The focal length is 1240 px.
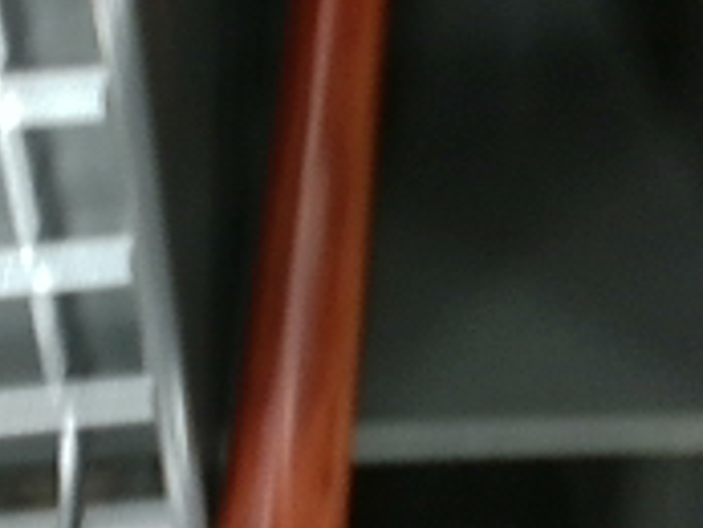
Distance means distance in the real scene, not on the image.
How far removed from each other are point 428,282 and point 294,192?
22mm

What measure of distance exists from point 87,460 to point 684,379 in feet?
0.528

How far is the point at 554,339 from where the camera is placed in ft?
0.343

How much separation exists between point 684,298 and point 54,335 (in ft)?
0.485

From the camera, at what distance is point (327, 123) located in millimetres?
92

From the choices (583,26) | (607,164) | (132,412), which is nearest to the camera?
(607,164)

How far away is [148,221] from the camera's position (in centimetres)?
7.5

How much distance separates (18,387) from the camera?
237 millimetres

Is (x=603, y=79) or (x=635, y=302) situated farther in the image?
(x=603, y=79)

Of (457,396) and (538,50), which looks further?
(538,50)

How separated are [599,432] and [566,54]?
0.056m

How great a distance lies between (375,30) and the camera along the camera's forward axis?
9.5 centimetres

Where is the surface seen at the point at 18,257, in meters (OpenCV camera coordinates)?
(-0.060, -0.001, 0.220)

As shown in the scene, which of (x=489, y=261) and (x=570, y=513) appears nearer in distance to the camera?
(x=489, y=261)

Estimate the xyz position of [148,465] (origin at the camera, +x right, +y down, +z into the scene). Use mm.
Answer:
(-39, 39, 240)

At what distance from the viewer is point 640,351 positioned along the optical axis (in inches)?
4.07

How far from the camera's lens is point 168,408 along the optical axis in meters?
0.082

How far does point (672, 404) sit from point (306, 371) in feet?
0.098

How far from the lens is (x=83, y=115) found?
204mm

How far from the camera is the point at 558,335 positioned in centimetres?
10.5

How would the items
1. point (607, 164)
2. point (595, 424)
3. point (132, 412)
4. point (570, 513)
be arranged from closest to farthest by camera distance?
point (595, 424), point (607, 164), point (570, 513), point (132, 412)

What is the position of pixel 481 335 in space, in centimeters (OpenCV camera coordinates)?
(1.1, 0.6, 10.4)

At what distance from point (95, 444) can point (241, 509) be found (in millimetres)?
163
